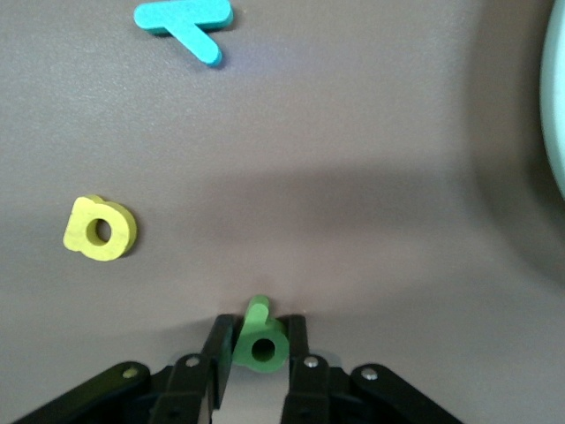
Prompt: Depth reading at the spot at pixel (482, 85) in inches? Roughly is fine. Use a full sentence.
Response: The spot at pixel (482, 85) has a depth from the camera of 5 in.

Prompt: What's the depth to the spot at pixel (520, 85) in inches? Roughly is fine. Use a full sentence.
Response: From the viewpoint of this photo, the spot at pixel (520, 85) is 5 in away.

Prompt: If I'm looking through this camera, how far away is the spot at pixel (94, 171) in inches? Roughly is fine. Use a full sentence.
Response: The camera depth at the spot at pixel (94, 171) is 6 in.

